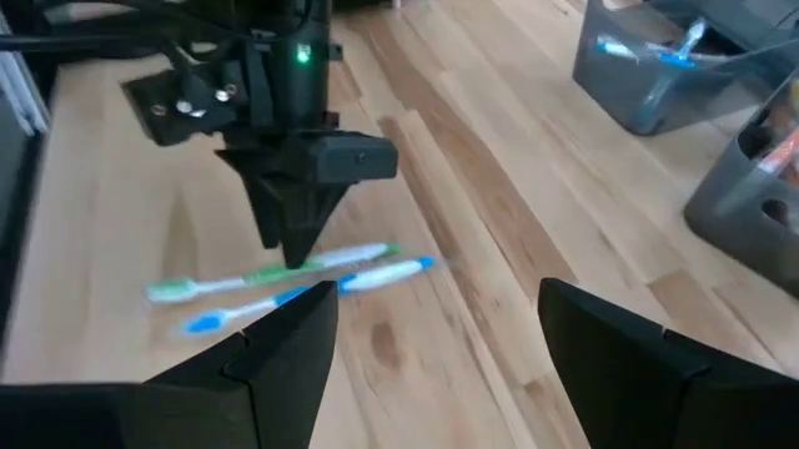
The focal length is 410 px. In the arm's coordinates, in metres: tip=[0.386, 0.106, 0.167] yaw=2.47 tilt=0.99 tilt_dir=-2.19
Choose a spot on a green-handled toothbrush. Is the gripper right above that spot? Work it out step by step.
Green-handled toothbrush: pixel (176, 291)
Spot straight below the gripper: (448, 423)
Gap right in the picture ~ -0.204 m
Gap up in the picture ~ 0.093 m
Picture right, in the arm's axes = (cos(yaw), sin(yaw)) = (cos(2.47), sin(2.47)) = (-0.783, 0.622)
Picture up, in the arm's axes = (-sin(yaw), cos(yaw)) = (-0.622, -0.783)
Move = gap right * picture right + gap up * picture up = -0.204 * (-0.783, 0.622) + 0.093 * (-0.622, -0.783) = (0.102, -0.200) m
Goal = tip + move = (0.386, 0.106) + (0.102, -0.200) = (0.488, -0.094) m
Length of the move = sqrt(0.102**2 + (-0.200)**2) = 0.225 m
Lined up (within 0.02 m)? 0.225 >= 0.02, so no
